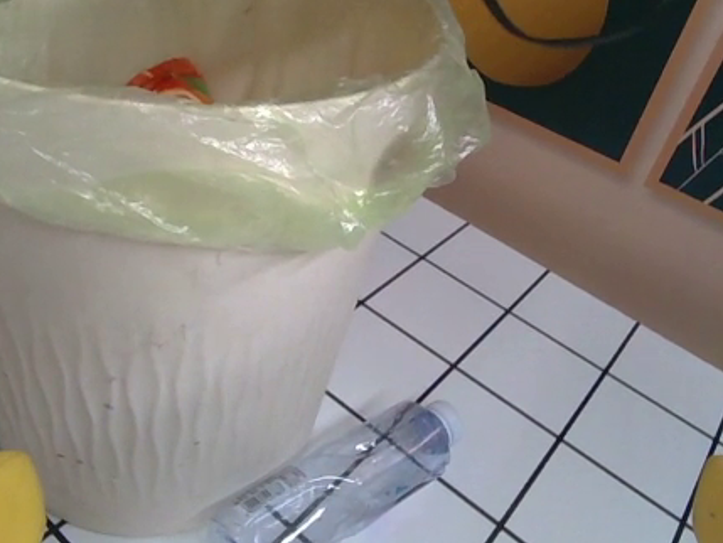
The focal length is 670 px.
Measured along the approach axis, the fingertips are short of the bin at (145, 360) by 16.4 cm.
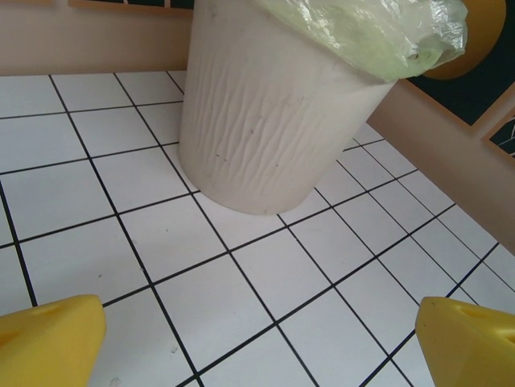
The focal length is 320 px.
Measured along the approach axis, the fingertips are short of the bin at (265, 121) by 25.2 cm.
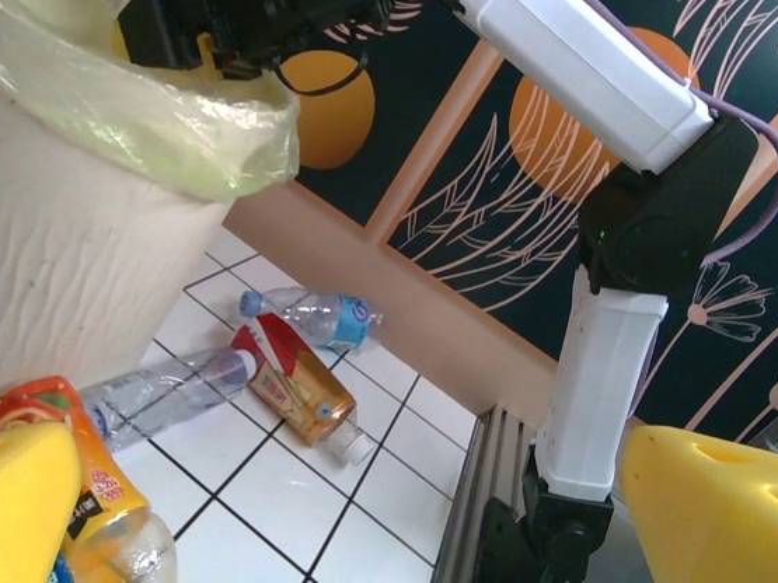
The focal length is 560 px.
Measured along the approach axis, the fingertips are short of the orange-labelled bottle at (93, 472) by 18.8 cm.
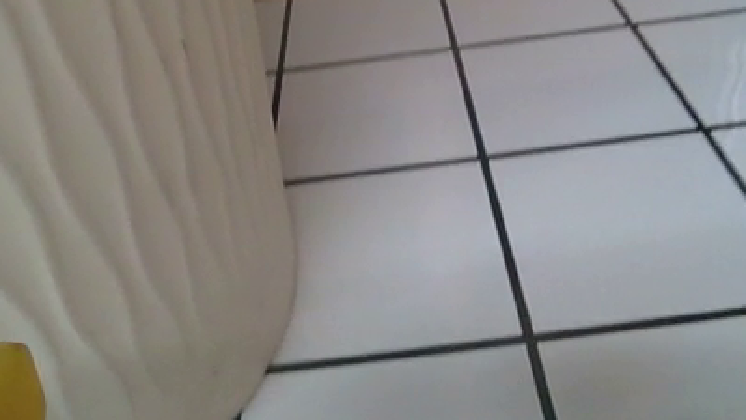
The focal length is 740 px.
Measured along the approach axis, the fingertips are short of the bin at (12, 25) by 5.9 cm.
